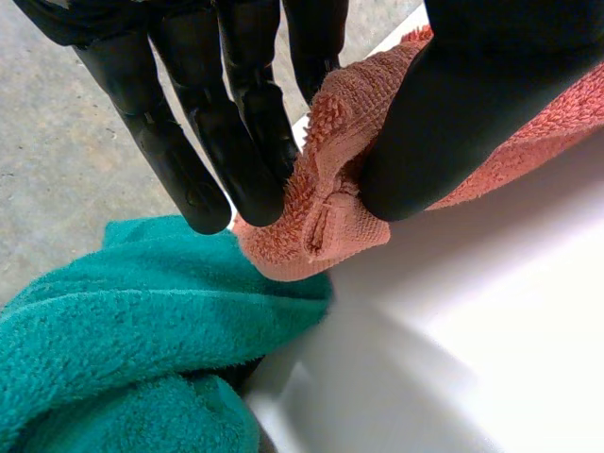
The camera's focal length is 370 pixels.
(1) How far is the spot at column 54, row 131 from where the picture was taken?
Solution: 0.467 metres
(2) How far is the spot at column 33, row 411 from where the picture was taken?
Solution: 0.124 metres
(3) How far is the spot at column 575, row 159 from where the picture was taken?
Solution: 0.211 metres
(4) How far is the spot at column 66, row 74 from where the picture was taken?
Solution: 0.459 metres
(5) How far is the spot at column 464, row 327 from where the picture was taken?
Solution: 0.188 metres
